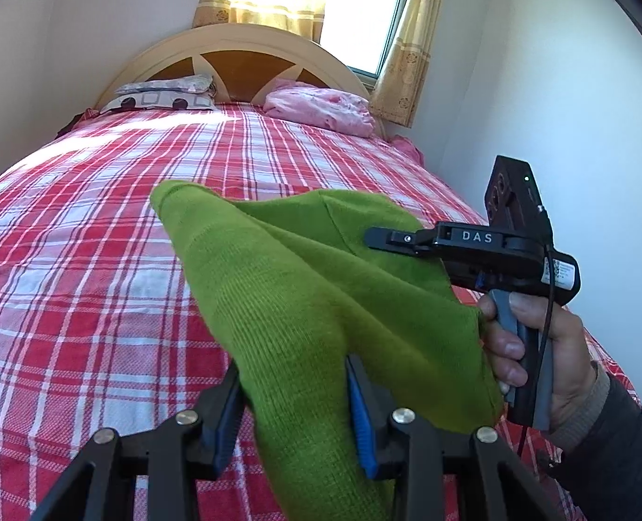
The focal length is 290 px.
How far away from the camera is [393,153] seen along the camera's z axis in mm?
1246

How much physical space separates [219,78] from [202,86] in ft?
0.974

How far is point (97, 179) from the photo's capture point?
40.9cm

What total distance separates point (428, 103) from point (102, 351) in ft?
7.626

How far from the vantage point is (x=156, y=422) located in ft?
0.502

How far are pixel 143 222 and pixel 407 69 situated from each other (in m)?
1.879

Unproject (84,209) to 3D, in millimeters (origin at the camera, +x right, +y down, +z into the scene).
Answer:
(-363, -93, 331)

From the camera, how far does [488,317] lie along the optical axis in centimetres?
18.2

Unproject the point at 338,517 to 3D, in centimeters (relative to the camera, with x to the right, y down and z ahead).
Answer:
(0.8, 8.1, 6.4)

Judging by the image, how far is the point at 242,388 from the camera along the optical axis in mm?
94

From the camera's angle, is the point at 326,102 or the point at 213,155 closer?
the point at 213,155

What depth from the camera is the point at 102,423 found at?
5.28 inches

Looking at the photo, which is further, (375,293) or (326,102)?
(326,102)

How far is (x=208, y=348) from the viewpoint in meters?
0.221

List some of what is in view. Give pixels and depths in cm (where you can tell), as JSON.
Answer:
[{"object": "arched headboard", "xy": [233, 45]}, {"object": "red-and-white checked bed", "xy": [69, 251], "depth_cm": 25.7}]

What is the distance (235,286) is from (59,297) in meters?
0.246

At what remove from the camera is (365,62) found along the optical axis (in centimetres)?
164.1

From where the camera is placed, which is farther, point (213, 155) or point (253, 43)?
point (253, 43)
